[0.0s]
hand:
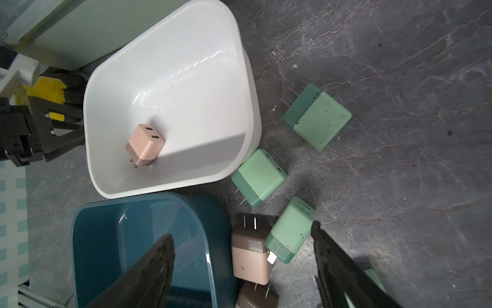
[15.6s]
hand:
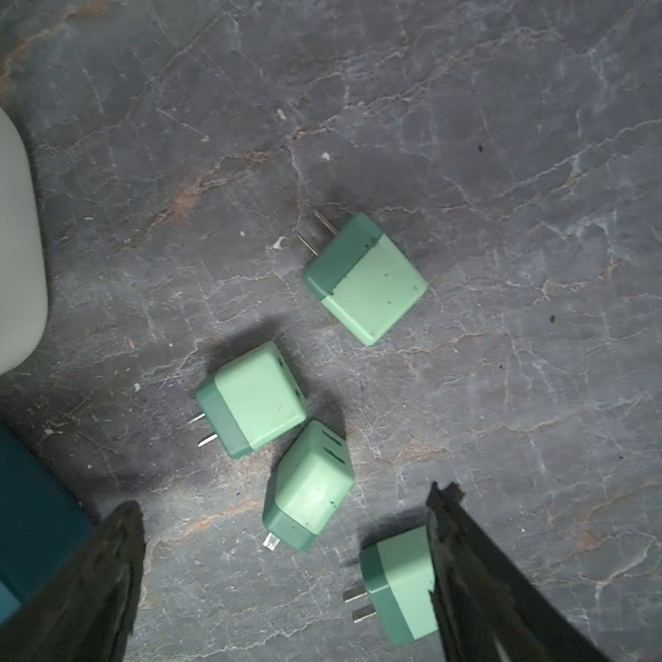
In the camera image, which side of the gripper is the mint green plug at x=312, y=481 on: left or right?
right

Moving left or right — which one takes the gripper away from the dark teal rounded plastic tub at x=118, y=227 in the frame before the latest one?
right

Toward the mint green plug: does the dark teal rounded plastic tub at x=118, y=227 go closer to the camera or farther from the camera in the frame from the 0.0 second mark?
closer

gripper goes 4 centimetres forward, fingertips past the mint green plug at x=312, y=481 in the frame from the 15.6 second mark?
no

